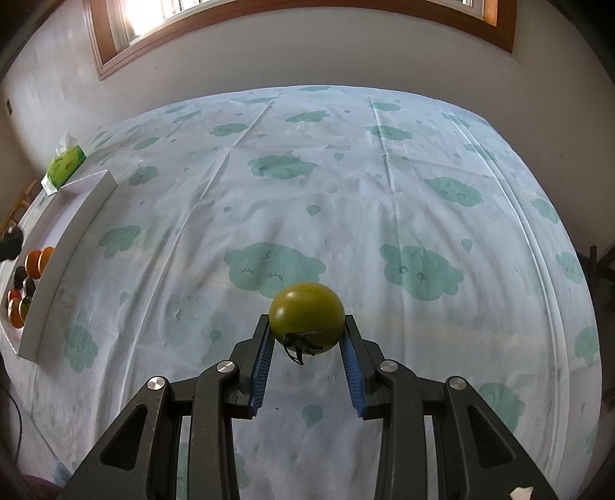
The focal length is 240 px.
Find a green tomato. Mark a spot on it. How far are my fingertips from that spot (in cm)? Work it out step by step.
Where the fingertips would meet: at (307, 326), depth ≈ 12.9 cm
Green tomato: at (306, 313), depth ≈ 10.1 cm
Forward = object depth − fingertip depth = 10.1 − 12.9 = -2.8 cm
Right of the fingertips ≈ -0.1 cm
Down from the fingertips ≈ -1.4 cm
Straight-line distance = √(forward² + right² + down²) = √((-2.8)² + (-0.1)² + (-1.4)²) = 3.1 cm
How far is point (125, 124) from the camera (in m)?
0.472
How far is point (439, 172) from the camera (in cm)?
22.3
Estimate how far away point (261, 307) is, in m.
0.149
